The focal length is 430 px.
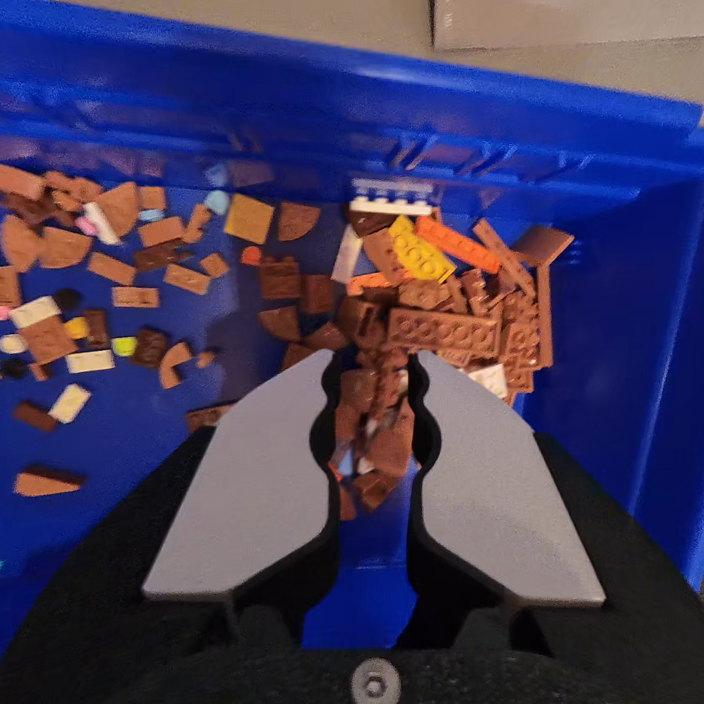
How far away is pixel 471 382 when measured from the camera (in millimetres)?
110

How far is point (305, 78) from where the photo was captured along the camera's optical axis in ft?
0.325

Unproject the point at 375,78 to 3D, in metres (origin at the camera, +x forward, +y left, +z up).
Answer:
(0.096, -0.006, 0.057)

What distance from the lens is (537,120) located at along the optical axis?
0.356 feet

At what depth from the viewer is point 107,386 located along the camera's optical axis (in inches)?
7.76

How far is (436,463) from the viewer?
84 millimetres

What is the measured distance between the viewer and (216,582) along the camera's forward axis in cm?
6.3

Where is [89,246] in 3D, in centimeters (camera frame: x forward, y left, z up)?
(18.5, 10.4, 4.1)

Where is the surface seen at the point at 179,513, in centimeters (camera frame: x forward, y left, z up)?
(7.4, 2.9, -2.8)

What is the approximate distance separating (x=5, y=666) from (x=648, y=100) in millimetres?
155

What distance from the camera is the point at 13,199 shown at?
175 mm

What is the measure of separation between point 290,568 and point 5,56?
0.390 feet

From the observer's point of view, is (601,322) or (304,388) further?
(601,322)

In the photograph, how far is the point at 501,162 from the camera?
0.136 m

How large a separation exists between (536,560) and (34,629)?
7.2cm

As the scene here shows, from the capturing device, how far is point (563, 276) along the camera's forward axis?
194 millimetres

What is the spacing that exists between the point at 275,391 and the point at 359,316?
84 millimetres

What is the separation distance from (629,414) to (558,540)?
0.109 meters
